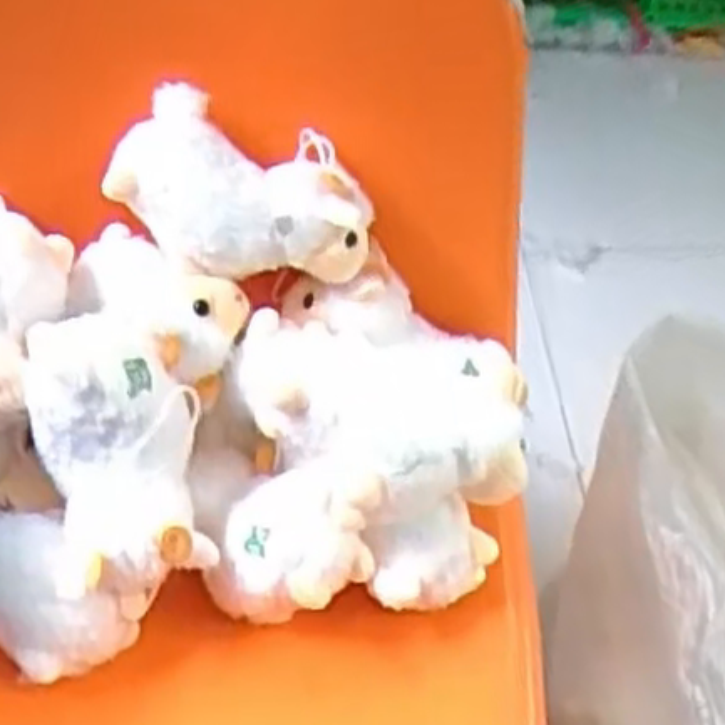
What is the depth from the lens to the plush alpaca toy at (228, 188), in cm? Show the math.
Opposite edges: (111, 153), (369, 253)
Physical size parallel to the image plane ≈ 13.3 cm
Size in the image = √((369 − 111)² + (253 − 153)²) = 277 px
Focal length ≈ 1220 px
Depth = focal length × physical size ÷ size in the image = 1220 × 13.3 ÷ 277 = 58.6 cm
